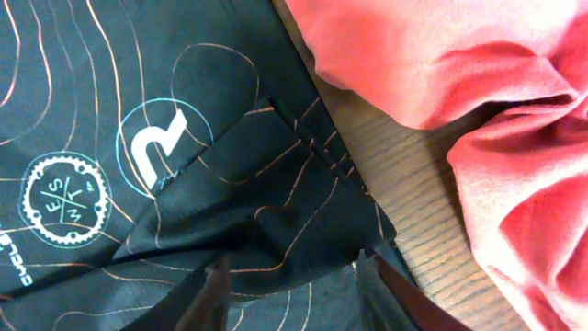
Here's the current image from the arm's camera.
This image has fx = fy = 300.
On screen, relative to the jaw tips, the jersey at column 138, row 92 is higher.
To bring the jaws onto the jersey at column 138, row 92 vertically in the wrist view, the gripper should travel 5 cm up.
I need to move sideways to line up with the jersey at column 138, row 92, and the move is 7 cm left.
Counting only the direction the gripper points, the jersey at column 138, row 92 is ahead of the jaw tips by 6 cm.
